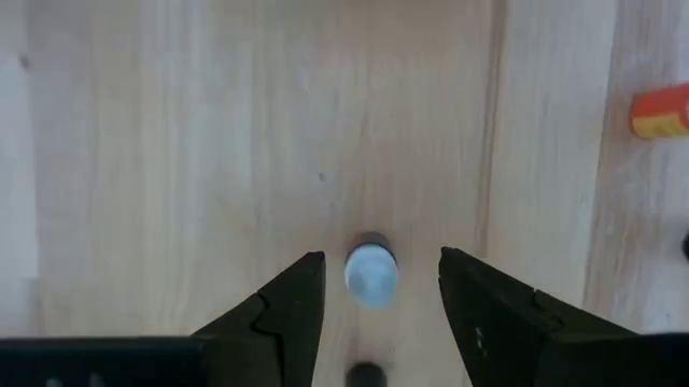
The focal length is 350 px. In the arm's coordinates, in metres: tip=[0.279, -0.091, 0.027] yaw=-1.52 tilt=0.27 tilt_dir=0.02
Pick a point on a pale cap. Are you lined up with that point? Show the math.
Pale cap: pixel (370, 272)
Spot straight below the gripper: (376, 249)
Error right in the picture ≈ -0.002 m
Error up in the picture ≈ -0.007 m
Picture right, in the arm's axes = (cos(yaw), sin(yaw)) = (cos(-1.52), sin(-1.52)) = (0.051, -0.999)
Picture up, in the arm's axes = (-sin(yaw), cos(yaw)) = (0.999, 0.051)
Move = error right × picture right + error up × picture up = -0.002 × (0.051, -0.999) + (-0.007) × (0.999, 0.051) = (-0.007, 0.002) m
Goal = tip + move = (0.279, -0.091) + (-0.007, 0.002) = (0.272, -0.089) m
Distance to move = √((-0.007)² + 0.002²) = 0.007 m
Lined up (within 0.02 m)? 0.007 < 0.02, so yes
